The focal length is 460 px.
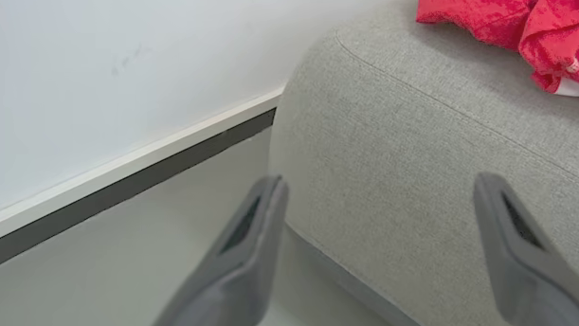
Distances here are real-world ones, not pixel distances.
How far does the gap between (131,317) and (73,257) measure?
0.384 ft

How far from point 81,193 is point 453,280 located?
1.501ft

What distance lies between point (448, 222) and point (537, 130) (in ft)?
0.35

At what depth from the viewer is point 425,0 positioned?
0.41 metres

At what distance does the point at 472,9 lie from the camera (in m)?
0.38

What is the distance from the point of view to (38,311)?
0.55 metres

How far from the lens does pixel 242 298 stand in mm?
82

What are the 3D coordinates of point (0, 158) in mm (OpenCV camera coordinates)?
(-298, -5, 529)

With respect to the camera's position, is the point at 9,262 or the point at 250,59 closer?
the point at 9,262

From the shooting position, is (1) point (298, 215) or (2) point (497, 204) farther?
(1) point (298, 215)

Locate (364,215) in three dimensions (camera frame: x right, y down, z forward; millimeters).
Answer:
(73, 51, 443)

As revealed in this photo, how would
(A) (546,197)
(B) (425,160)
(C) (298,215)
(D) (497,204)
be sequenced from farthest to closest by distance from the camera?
1. (C) (298,215)
2. (B) (425,160)
3. (A) (546,197)
4. (D) (497,204)

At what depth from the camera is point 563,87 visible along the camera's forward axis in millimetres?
347

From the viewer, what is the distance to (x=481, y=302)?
38.5 cm

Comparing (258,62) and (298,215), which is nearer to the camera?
(298,215)

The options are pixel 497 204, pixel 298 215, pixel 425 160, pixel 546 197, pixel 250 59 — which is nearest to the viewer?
pixel 497 204

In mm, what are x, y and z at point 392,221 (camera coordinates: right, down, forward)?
(96, 54, 419)

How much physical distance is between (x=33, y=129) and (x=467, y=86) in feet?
1.49

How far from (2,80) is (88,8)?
0.11 metres

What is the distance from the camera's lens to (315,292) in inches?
23.90

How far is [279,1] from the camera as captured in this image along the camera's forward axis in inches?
27.73

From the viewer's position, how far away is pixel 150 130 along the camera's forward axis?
66.2 cm

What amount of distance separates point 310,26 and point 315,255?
42.3 centimetres
